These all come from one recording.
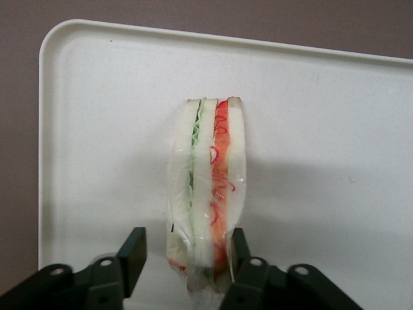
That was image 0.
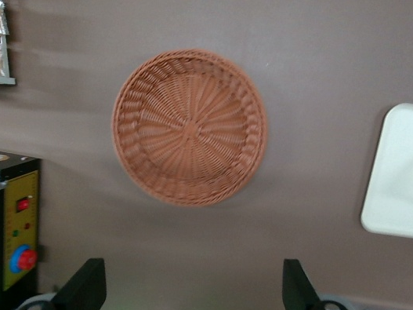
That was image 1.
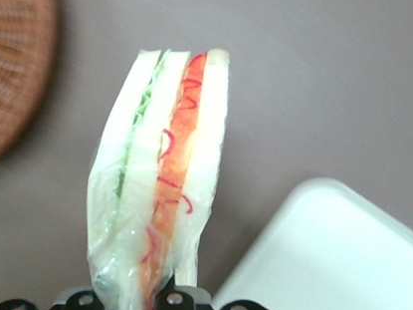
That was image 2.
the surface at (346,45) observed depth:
0.35 m
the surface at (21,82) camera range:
0.30 m
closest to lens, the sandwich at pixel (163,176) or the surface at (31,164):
The sandwich at pixel (163,176)
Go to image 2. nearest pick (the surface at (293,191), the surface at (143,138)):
The surface at (143,138)
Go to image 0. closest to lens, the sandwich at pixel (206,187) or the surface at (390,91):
The sandwich at pixel (206,187)
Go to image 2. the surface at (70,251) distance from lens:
0.37 m
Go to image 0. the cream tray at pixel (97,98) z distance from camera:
0.22 m
